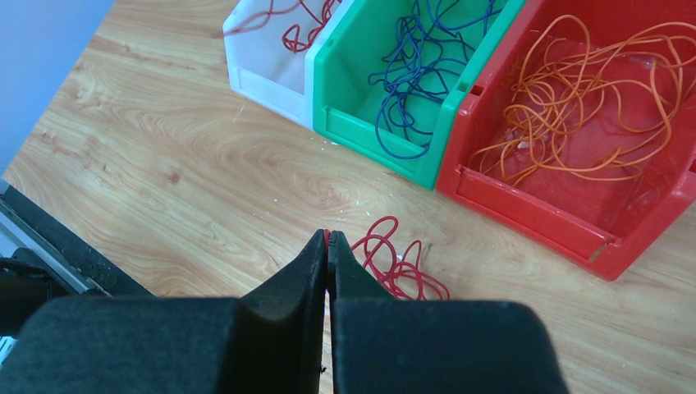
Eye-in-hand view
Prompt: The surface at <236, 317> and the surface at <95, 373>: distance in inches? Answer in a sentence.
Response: The surface at <236, 317> and the surface at <95, 373> are 0.5 inches apart.

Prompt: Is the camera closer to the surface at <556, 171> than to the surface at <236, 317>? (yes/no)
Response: No.

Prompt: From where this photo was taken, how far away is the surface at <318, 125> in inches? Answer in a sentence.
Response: Measured from the camera, the surface at <318, 125> is 11.9 inches away.

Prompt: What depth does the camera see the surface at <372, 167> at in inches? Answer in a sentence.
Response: The surface at <372, 167> appears at a camera distance of 12.4 inches.

